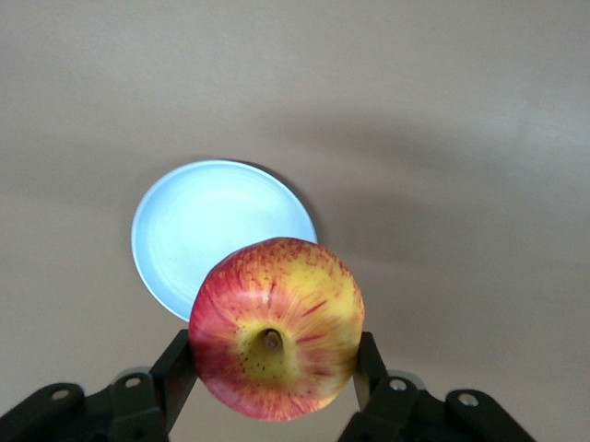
A grasp on the apple requires a jaw opening of about 64mm.
In camera coordinates, the apple has a depth of 125mm.
